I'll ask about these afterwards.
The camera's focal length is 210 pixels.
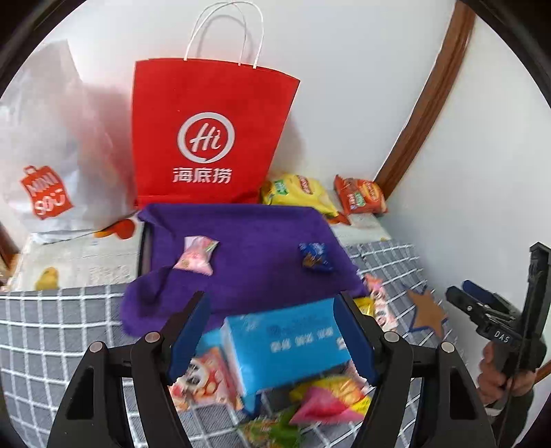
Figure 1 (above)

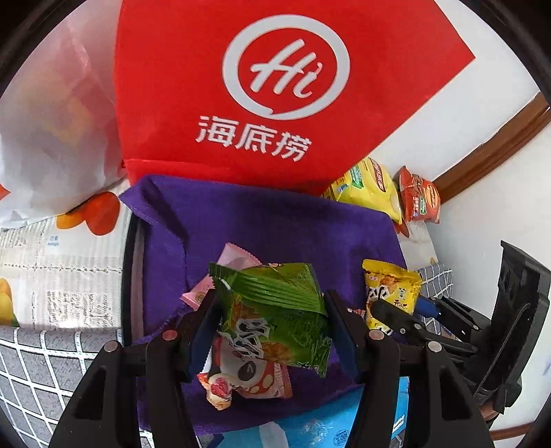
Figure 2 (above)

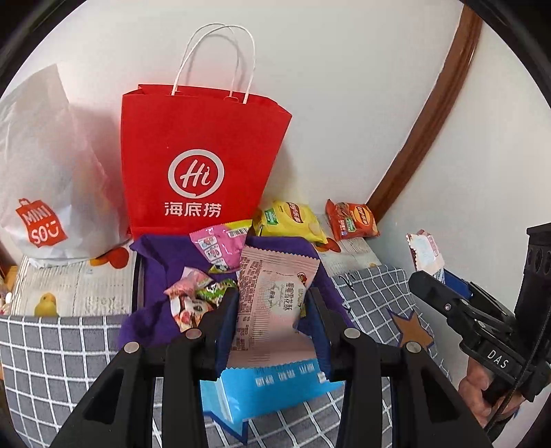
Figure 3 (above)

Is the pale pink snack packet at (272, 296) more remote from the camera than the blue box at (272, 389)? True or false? False
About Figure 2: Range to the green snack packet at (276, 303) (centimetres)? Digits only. 8.7
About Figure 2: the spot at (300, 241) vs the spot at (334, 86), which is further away spot at (300, 241)
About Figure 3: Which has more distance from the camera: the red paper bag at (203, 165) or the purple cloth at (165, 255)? purple cloth
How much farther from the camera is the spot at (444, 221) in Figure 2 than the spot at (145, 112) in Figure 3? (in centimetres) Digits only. 28.4
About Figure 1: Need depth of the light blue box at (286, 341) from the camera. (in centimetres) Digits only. 20.4
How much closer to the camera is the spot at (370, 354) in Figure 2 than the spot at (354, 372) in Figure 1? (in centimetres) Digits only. 16.6
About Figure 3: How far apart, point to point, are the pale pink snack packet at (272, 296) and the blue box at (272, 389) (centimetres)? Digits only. 16.6
